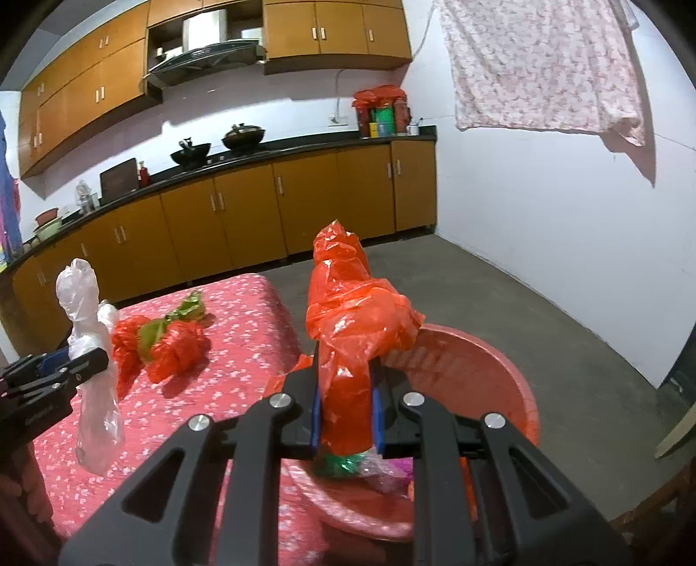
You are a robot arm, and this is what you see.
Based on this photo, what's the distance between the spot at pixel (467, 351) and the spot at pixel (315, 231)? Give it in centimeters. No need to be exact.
About 156 centimeters apart.
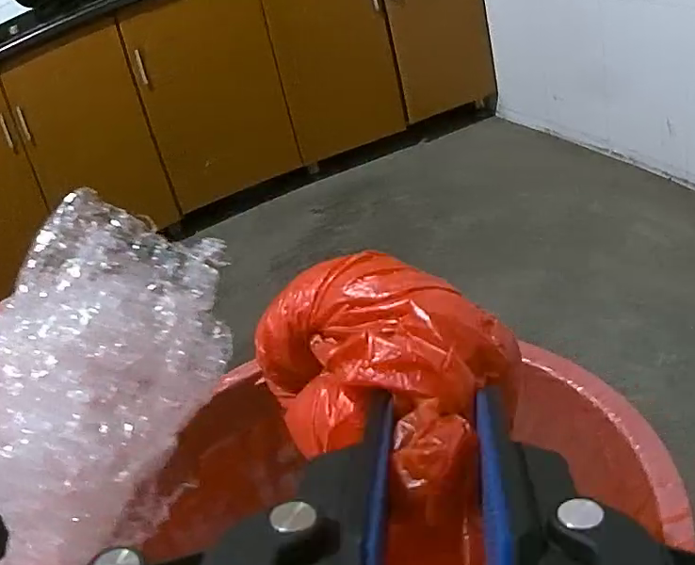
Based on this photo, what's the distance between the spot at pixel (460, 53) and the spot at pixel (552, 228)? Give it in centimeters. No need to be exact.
About 85 centimeters apart.
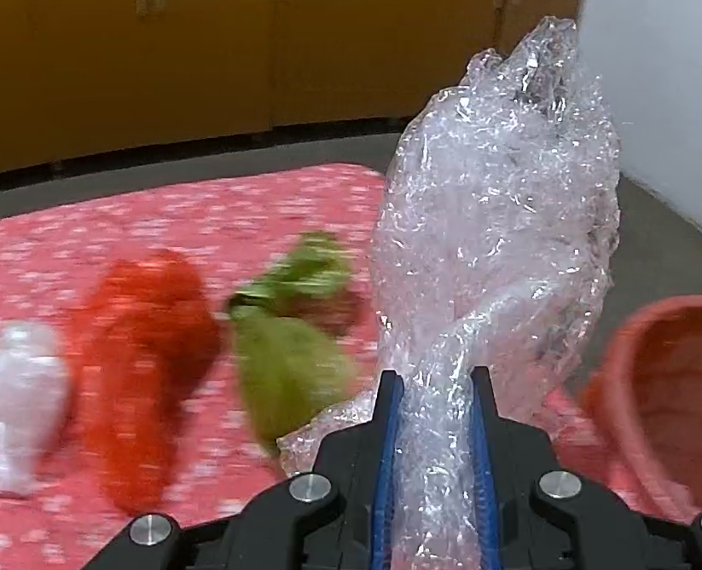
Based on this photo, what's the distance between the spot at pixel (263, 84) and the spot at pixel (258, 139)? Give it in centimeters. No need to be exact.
About 22 centimeters apart.
